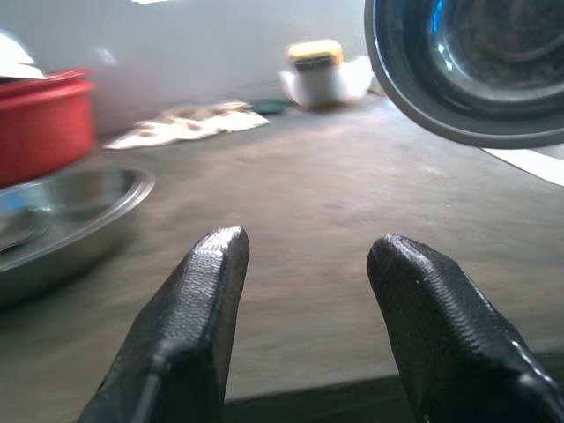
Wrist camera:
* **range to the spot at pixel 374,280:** 10 centimeters.
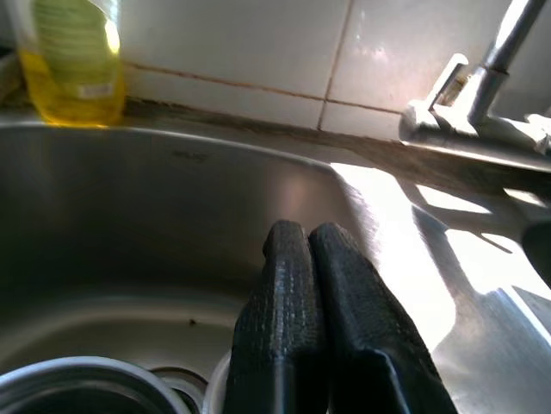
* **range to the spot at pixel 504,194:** 34 centimeters.
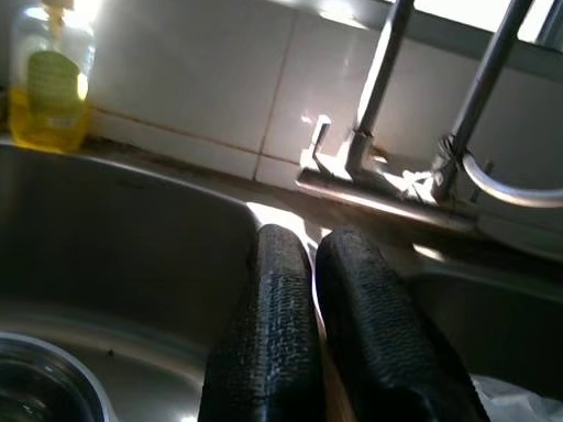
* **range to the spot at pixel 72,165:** 45 centimeters.
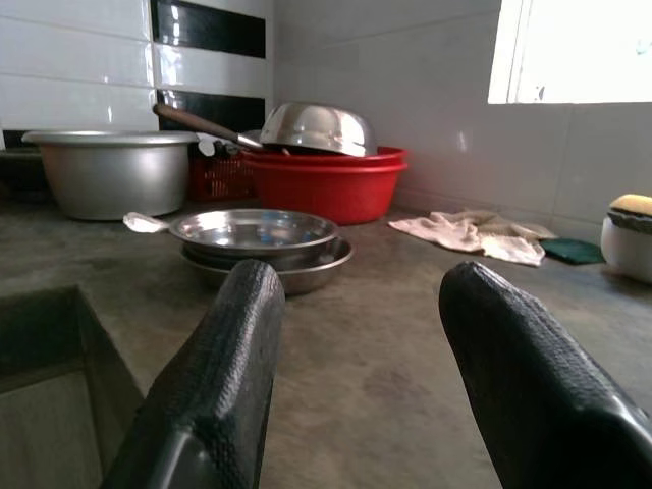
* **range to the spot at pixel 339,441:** 21 centimeters.
